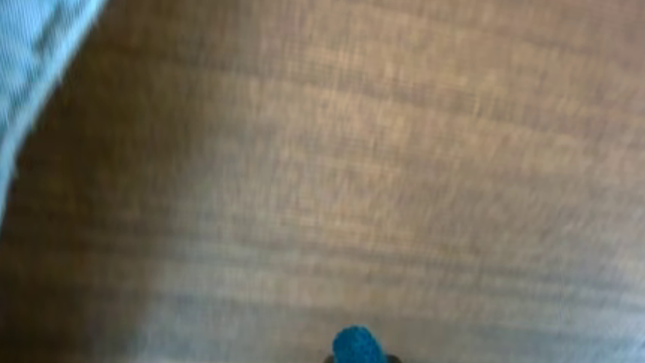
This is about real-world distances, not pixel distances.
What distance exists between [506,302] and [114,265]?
0.304 ft

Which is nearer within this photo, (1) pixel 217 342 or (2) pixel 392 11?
(1) pixel 217 342

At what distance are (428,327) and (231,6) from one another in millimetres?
96

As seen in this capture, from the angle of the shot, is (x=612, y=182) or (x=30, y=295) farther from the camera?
(x=612, y=182)

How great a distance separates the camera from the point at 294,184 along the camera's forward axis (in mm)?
120

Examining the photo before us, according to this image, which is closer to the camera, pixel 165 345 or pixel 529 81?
pixel 165 345

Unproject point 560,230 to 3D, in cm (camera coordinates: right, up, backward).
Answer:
(6.3, -1.3, -12.3)

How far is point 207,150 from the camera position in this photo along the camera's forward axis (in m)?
0.120

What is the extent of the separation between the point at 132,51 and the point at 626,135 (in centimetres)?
13.5

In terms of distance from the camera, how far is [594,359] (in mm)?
114

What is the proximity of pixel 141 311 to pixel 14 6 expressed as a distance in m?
0.063

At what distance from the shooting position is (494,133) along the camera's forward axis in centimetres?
12.8

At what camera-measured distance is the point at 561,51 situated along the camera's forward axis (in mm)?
138

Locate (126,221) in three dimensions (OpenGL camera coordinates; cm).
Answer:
(-4.4, -0.9, -11.4)

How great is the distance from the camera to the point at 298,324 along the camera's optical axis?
111 mm

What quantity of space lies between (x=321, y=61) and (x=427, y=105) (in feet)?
0.099

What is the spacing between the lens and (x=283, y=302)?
0.366ft

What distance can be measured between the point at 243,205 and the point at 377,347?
1.78 inches

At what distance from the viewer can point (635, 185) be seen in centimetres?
12.8

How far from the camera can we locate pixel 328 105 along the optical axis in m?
0.126

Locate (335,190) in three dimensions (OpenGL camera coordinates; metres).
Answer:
(0.004, -0.002, -0.120)
